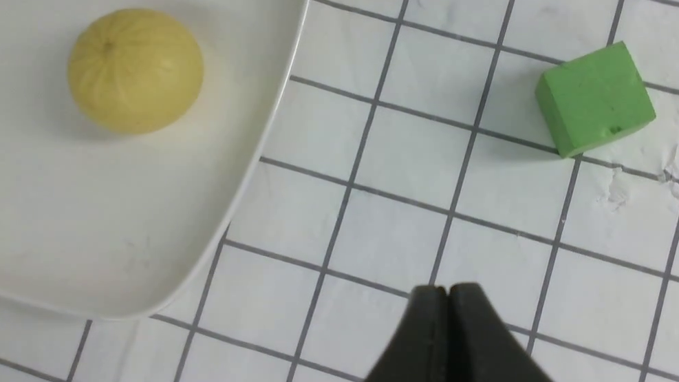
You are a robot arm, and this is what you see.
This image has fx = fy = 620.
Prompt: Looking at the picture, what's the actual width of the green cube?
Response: 42 mm

